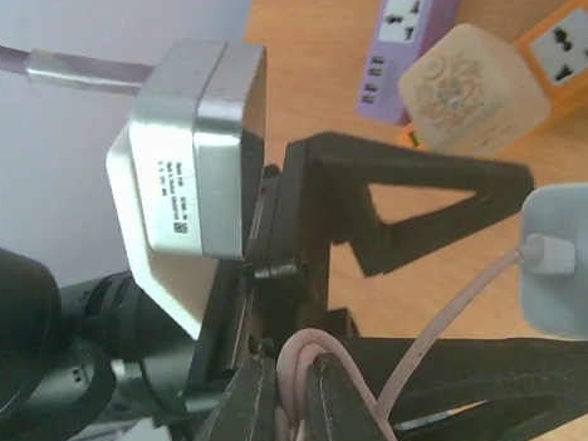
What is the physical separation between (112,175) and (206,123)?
0.082 feet

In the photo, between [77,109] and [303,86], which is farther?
[77,109]

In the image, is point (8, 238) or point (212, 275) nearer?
point (212, 275)

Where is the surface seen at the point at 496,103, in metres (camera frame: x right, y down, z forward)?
(0.104, -0.060, 0.252)

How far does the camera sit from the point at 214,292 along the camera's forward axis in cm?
14.3

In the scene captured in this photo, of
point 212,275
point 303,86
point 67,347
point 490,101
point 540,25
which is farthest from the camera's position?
point 303,86

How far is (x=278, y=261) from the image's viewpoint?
146 millimetres

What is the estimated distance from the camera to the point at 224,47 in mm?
120

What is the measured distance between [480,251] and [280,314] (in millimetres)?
240

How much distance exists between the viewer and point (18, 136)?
0.51m

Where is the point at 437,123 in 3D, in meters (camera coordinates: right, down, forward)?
(0.081, -0.054, 0.276)

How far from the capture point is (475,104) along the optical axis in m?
0.26

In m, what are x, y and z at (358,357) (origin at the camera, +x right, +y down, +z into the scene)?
(0.015, 0.031, 0.114)

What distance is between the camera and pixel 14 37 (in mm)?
477

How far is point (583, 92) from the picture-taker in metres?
0.28

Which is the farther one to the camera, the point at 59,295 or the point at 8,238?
the point at 8,238

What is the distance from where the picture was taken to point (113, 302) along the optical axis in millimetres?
174

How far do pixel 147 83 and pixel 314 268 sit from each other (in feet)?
0.27

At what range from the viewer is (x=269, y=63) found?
53.6 centimetres

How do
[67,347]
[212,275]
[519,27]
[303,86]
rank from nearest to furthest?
[212,275] < [67,347] < [519,27] < [303,86]

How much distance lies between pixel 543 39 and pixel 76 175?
1.597 ft

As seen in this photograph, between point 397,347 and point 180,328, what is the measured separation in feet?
0.24

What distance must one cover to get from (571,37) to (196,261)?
263 millimetres
